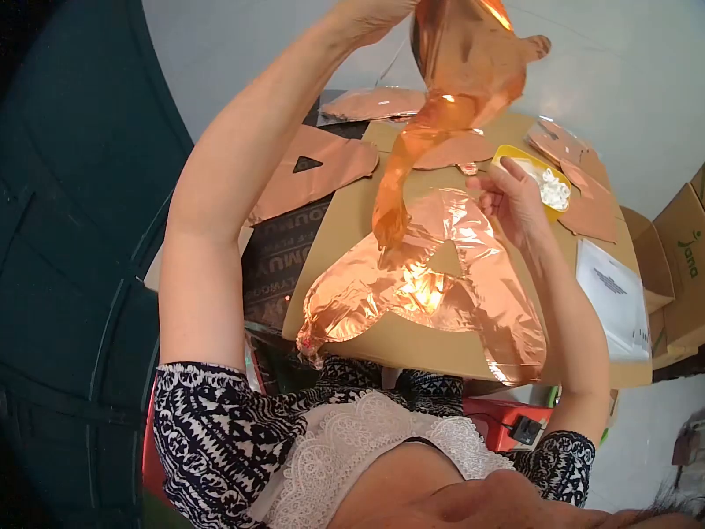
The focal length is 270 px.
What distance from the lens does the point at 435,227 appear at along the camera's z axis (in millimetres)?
473

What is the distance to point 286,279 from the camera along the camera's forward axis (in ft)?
1.510

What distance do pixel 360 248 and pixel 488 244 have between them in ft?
0.765

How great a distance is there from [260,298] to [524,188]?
438 millimetres

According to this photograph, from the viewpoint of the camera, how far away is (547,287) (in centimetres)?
26.7

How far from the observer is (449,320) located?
1.274ft

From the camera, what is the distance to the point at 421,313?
1.317 feet

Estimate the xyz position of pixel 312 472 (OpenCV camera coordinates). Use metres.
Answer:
(-0.035, 0.152, 0.154)

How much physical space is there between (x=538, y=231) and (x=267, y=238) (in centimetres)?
45.2

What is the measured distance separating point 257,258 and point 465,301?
37.2 centimetres

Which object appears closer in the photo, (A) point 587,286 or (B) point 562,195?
(A) point 587,286

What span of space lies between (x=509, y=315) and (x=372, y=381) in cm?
35.6

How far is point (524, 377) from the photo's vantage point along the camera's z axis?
336 millimetres

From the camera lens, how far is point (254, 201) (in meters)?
0.223

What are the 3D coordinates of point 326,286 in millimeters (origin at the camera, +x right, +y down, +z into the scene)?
(-43, 36, 436)

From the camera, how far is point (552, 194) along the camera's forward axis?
0.428m

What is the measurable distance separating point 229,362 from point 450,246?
0.396 m

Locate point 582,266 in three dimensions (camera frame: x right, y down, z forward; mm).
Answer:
(460, 4, 399)

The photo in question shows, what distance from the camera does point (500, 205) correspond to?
331 mm
